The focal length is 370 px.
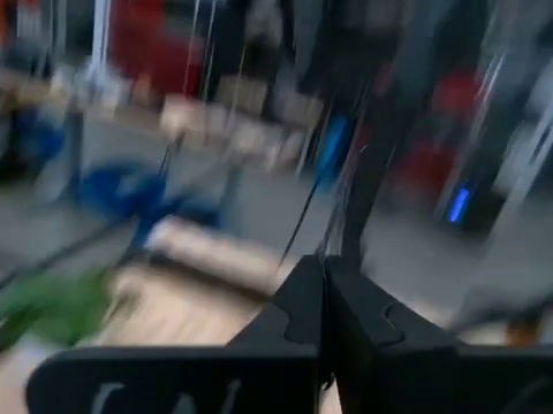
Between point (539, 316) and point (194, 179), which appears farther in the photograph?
point (194, 179)

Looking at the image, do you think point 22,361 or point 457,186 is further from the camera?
point 457,186

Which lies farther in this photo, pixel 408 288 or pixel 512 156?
pixel 512 156

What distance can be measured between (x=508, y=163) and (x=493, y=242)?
843 millimetres

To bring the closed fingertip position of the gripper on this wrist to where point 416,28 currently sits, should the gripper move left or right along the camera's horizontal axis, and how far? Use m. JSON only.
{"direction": "right", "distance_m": 0.055}

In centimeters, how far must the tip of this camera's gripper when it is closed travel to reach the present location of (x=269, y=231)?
296.0

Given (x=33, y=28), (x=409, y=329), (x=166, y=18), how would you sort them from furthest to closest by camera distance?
(x=166, y=18), (x=33, y=28), (x=409, y=329)

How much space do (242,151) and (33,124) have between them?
6.935 feet

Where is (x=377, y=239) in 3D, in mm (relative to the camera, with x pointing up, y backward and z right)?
(-308, -3458, 946)

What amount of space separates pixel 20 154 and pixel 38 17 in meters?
0.973

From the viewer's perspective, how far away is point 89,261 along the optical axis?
6.952 ft

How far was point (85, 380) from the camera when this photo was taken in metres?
0.035

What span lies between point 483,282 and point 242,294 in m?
3.051

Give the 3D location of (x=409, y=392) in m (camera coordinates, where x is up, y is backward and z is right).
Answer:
(-0.024, -0.048, 0.018)

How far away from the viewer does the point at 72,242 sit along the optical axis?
2262mm

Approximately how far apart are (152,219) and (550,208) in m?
3.863

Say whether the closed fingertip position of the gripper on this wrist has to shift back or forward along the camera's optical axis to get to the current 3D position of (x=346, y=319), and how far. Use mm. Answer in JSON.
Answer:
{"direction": "back", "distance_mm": 32}

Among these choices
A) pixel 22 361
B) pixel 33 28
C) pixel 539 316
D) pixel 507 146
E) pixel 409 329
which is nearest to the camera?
pixel 409 329

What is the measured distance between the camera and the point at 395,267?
299.8 centimetres

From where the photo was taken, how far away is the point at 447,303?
8.664 ft

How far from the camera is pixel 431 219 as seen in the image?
389.8 cm

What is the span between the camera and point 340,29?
0.798 ft

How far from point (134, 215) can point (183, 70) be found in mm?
2614

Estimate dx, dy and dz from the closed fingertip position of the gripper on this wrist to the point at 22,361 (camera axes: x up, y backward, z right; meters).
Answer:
(-0.152, -0.308, -0.295)

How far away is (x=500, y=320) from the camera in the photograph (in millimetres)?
541

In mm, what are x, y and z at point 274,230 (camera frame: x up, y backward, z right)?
(-196, -3087, -11)

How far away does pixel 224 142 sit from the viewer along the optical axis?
206.5 centimetres
